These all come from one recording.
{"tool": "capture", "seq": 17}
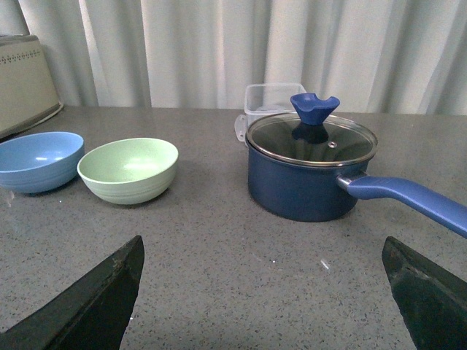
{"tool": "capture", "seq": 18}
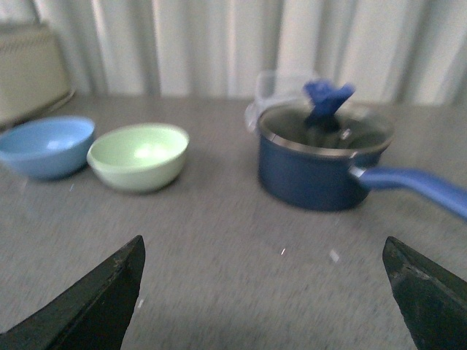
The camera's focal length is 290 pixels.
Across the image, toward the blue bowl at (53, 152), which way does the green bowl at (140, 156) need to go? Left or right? left
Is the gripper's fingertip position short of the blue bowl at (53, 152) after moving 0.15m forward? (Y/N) Y
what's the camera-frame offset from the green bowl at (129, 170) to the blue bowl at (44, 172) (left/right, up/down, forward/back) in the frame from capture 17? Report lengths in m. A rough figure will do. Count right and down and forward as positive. -0.09, 0.00, -0.06
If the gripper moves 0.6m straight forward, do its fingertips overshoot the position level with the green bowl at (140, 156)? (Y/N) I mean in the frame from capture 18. Y
